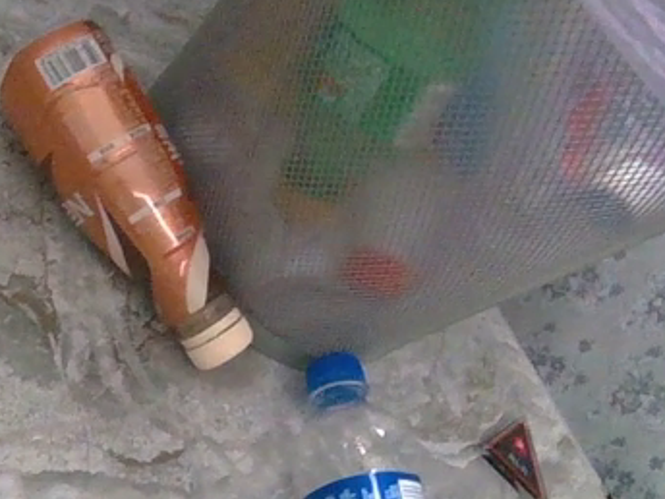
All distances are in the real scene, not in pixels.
Query: Between the spot at x=430, y=35 and the spot at x=138, y=120, what's the distance? Roughly is fine.
Result: approximately 13 cm
Query: the depth at the spot at x=242, y=229? Roughly is fine.
Result: approximately 36 cm
Query: From the camera's point of view, is the spot at x=138, y=120 or the spot at x=343, y=385 farther away?
Result: the spot at x=343, y=385
Query: For this image, determine the depth of the spot at x=430, y=35. Roughly is fine.
Result: approximately 29 cm
Query: What is the distance between the camera and the spot at x=457, y=351? Roughly is fine.
Result: approximately 55 cm
Query: Which sits in front relative to the camera, the spot at x=526, y=130 or the spot at x=281, y=403?
Result: the spot at x=526, y=130
Query: How far does the spot at x=526, y=130 sit from the spot at x=242, y=229? Roughly is fine.
Result: approximately 14 cm
Query: What is the direct line distance between the spot at x=281, y=403 and the spot at x=343, y=385? Roughly is fine.
Result: approximately 4 cm
